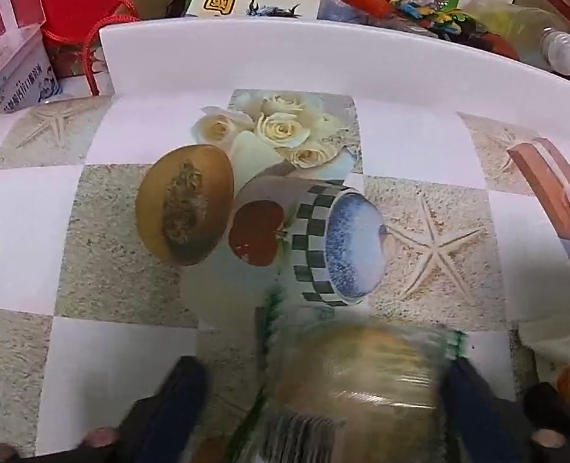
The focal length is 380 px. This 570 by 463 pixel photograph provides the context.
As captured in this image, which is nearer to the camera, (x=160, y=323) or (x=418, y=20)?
(x=160, y=323)

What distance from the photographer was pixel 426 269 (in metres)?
0.14

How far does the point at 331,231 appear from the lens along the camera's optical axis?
143 mm

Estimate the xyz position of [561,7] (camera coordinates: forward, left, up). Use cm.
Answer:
(31.7, -33.6, 30.0)

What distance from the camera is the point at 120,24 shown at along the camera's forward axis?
0.18m

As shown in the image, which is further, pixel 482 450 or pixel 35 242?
pixel 35 242

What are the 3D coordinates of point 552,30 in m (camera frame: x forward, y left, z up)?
(0.237, -0.230, 0.188)

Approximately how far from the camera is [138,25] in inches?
6.96

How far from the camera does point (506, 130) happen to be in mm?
185

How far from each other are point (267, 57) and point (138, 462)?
0.19 meters

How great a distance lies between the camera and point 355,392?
0.10 metres

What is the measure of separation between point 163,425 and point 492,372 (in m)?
0.12

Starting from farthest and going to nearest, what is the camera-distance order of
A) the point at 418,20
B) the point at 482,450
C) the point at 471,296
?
1. the point at 418,20
2. the point at 471,296
3. the point at 482,450

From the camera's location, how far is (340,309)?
0.429ft

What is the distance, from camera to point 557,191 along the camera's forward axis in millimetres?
162

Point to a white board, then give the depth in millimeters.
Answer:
(354, 51), 184 millimeters

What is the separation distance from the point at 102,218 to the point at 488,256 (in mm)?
161

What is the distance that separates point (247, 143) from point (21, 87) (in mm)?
252
